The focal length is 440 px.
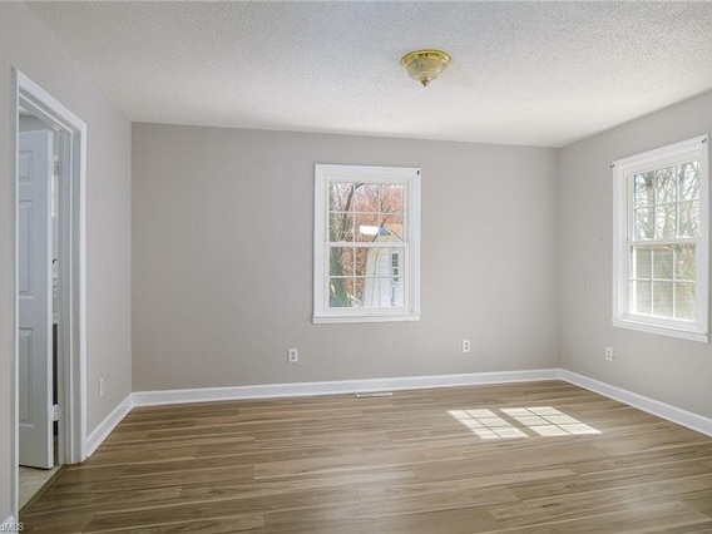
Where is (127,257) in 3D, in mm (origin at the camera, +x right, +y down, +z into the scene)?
(-1939, -80, 3842)

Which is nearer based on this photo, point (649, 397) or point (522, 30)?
point (522, 30)

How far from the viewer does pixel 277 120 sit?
12.7 feet

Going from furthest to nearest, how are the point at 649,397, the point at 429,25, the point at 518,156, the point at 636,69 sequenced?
the point at 518,156, the point at 649,397, the point at 636,69, the point at 429,25

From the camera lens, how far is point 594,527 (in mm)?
2037

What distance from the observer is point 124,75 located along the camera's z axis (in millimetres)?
2968

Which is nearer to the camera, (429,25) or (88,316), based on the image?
(429,25)

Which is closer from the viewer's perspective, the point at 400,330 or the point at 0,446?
the point at 0,446

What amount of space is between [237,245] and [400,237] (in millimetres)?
1573

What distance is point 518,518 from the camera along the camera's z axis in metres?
2.12

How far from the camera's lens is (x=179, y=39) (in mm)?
2472

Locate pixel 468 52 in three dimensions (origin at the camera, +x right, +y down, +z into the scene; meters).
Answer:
(0.65, -1.25, 2.55)

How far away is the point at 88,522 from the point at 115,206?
2.26 meters

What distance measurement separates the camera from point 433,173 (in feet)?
14.5

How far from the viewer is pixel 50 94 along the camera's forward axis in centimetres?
244

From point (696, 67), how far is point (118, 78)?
371 centimetres

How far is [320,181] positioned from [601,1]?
8.75ft

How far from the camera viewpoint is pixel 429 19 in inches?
87.4

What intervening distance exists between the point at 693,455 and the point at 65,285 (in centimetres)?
407

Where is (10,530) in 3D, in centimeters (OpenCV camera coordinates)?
(-151, 115, 200)

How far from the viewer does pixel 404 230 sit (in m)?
4.45

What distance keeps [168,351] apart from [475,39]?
3437mm

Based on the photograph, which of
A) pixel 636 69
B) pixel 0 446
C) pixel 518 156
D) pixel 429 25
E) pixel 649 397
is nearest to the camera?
pixel 0 446
